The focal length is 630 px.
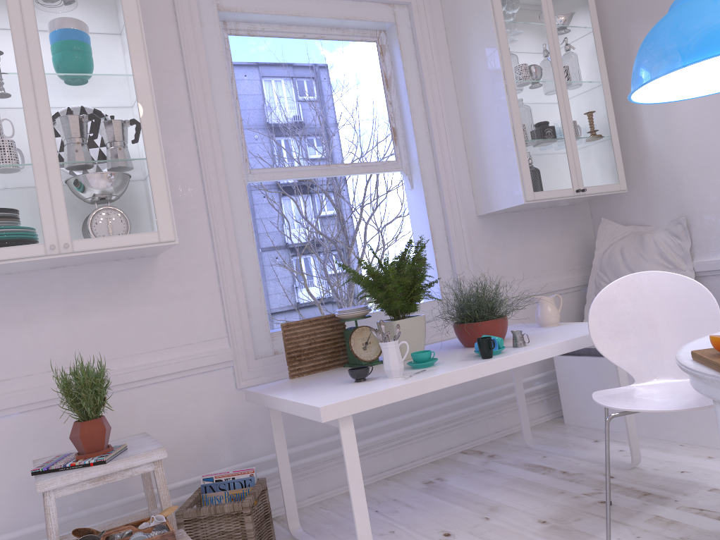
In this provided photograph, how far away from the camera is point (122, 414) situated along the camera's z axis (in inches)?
102

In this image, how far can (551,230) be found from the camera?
3.87 meters

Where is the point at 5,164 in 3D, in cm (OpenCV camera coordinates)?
(-120, -36, 212)

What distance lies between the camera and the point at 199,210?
283cm

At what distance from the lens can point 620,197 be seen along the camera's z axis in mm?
3850

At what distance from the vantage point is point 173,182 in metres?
2.79

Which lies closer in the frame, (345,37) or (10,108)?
(10,108)

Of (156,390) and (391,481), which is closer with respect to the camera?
(156,390)

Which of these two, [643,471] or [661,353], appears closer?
[661,353]

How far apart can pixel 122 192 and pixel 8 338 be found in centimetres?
75

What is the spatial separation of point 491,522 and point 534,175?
70.3 inches

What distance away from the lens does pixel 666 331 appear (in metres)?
2.28

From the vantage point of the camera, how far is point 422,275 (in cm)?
263

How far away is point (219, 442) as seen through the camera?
2777 millimetres

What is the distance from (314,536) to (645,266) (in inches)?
92.9

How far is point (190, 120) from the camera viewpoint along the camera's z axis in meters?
2.85

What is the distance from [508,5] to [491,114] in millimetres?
573

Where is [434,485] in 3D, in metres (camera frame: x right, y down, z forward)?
(0.34, 0.99, 2.86)

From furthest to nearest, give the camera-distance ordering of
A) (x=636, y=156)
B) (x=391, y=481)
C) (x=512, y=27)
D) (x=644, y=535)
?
(x=636, y=156) → (x=512, y=27) → (x=391, y=481) → (x=644, y=535)

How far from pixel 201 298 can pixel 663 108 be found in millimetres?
2738

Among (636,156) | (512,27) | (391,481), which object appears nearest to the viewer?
(391,481)

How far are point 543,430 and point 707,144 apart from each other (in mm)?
1772

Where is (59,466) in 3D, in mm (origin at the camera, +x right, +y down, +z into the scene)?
(-967, 632, 2014)
